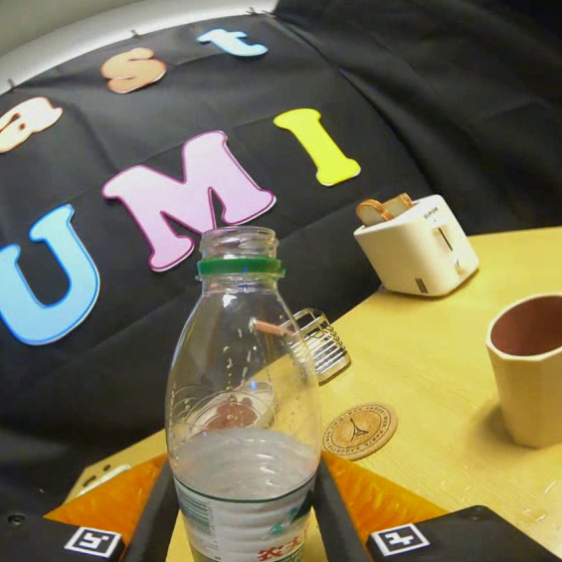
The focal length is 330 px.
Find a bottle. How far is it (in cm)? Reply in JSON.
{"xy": [245, 412], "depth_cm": 10.3}
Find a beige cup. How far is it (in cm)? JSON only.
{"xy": [532, 340], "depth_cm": 20.2}
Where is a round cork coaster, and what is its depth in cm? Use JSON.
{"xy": [359, 430], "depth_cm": 33.6}
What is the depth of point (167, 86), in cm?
67.5
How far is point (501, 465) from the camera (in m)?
0.185
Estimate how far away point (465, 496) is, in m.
0.183
